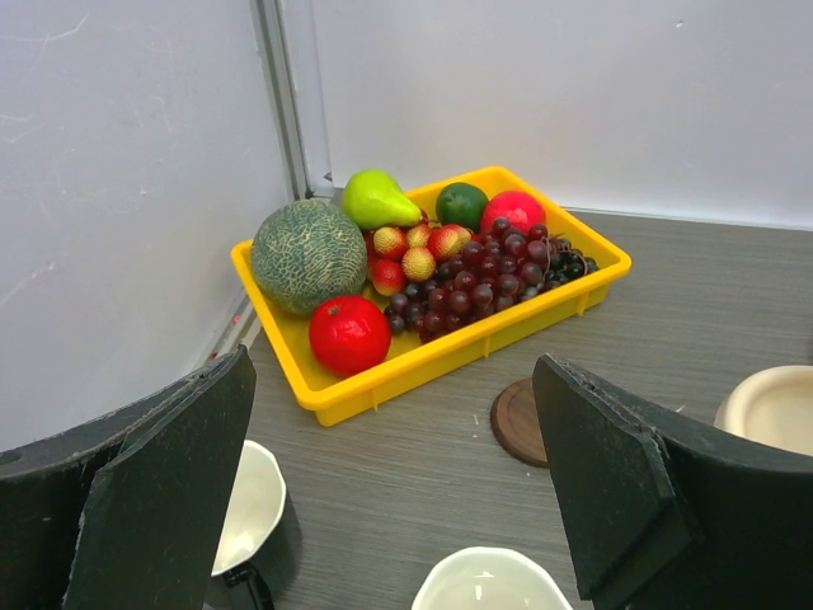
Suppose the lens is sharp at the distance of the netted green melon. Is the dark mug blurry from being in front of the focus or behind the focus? In front of the focus
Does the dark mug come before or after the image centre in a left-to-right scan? Before
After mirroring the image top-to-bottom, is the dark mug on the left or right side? Left
